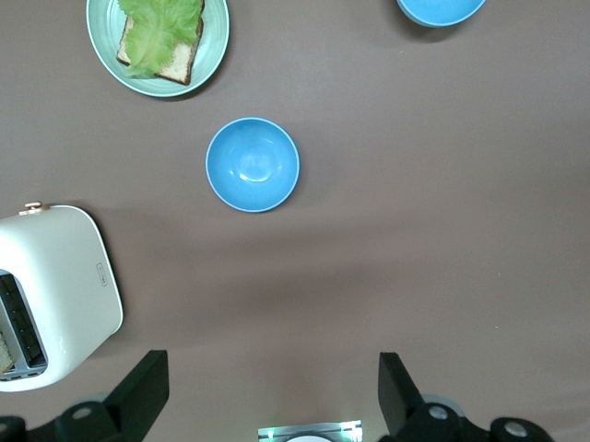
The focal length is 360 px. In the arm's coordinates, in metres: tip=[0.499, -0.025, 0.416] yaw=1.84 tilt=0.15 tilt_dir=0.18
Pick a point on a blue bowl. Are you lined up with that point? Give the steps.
Blue bowl: pixel (253, 157)
Going straight down, the gripper lands at: (294, 200)
Offset right in the image ≈ -0.062 m
Offset up in the image ≈ 0.071 m
Image right, in the arm's axes = (cos(yaw), sin(yaw)) = (cos(1.84), sin(1.84)) = (-0.266, 0.964)
Image up, in the arm's axes = (-sin(yaw), cos(yaw)) = (-0.964, -0.266)
Move = offset right · image right + offset up · image up = -0.062 · (-0.266, 0.964) + 0.071 · (-0.964, -0.266) = (-0.052, -0.079) m
New position = tip + move = (0.499, -0.025) + (-0.052, -0.079) = (0.447, -0.104) m
Length of the move = √((-0.052)² + (-0.079)²) = 0.095 m
Lined up (within 0.02 m)? 0.095 ≥ 0.02, so no
